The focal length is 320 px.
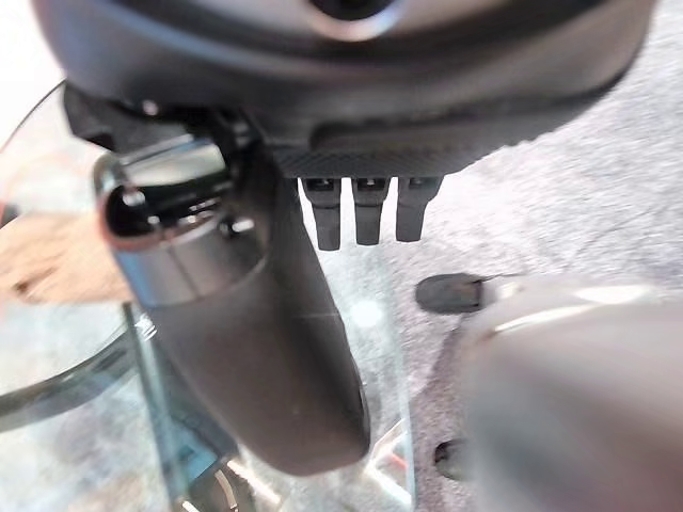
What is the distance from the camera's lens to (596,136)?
0.571m

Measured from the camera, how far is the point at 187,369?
6.9 cm

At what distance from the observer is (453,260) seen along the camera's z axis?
595 mm

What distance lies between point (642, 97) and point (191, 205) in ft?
2.654

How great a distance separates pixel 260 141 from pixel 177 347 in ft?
0.143

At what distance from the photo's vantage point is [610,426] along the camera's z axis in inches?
4.81

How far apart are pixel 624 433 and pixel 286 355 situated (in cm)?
13.4

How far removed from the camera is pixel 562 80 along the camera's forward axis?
53mm

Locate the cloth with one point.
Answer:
[49, 261]

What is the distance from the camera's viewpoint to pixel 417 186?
11.4 cm

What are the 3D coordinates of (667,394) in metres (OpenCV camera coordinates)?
(0.128, 0.051, 0.122)

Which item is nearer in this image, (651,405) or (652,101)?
(651,405)

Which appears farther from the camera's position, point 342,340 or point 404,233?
point 404,233

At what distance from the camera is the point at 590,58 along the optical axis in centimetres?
5.0

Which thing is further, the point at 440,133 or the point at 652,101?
the point at 652,101

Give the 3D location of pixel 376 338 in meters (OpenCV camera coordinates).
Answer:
(0.072, 0.142, 0.613)

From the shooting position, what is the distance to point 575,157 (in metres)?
0.574

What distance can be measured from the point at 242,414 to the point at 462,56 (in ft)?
0.273
